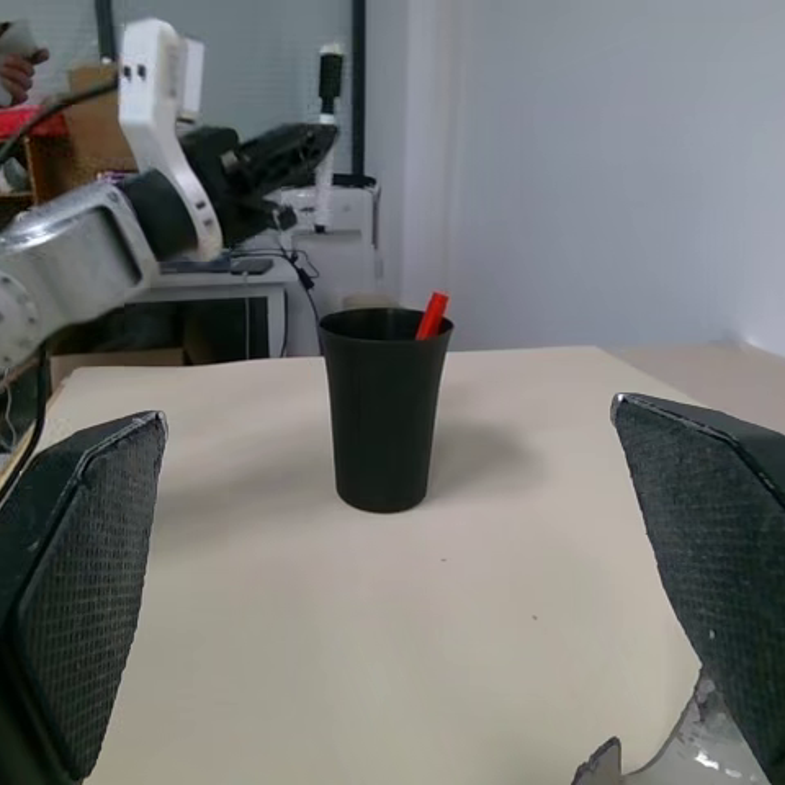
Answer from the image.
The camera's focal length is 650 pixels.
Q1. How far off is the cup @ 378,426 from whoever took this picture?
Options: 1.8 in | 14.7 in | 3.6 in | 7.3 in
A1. 14.7 in

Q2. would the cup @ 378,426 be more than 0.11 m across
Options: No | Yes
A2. No

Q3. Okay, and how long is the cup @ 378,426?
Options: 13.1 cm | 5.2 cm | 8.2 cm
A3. 13.1 cm

